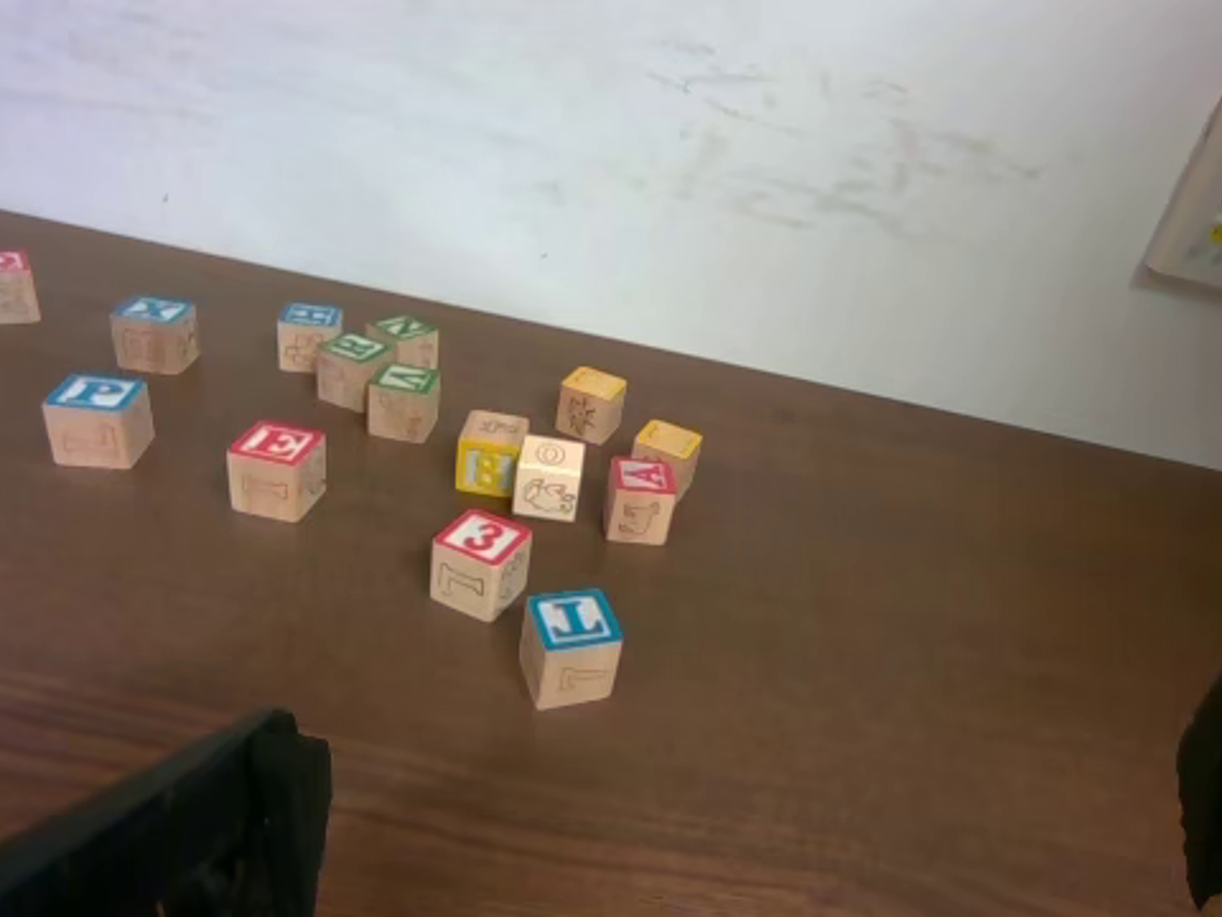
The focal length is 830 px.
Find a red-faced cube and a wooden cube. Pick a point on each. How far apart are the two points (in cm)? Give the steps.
Red-faced cube: at (484, 546), depth ≈ 33.2 cm
Wooden cube: at (95, 408), depth ≈ 35.4 cm
Offset across the image ≈ 18.4 cm
Depth offset = 35.4 − 33.2 = 2.2 cm
Distance = √(offset across the image² + depth offset²) = √(18.4² + 2.2²) = 18.5 cm
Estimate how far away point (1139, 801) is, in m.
0.338
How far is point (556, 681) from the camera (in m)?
0.304
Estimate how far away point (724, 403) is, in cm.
56.7
